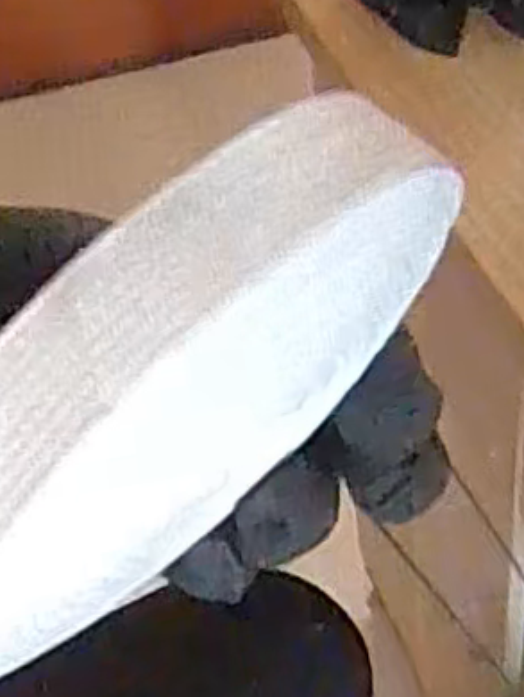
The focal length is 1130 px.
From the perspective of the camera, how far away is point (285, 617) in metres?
0.538

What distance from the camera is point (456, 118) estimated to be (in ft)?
1.752

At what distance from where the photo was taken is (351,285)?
147mm

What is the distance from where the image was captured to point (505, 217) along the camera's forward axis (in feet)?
1.604

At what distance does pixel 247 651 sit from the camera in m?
0.526
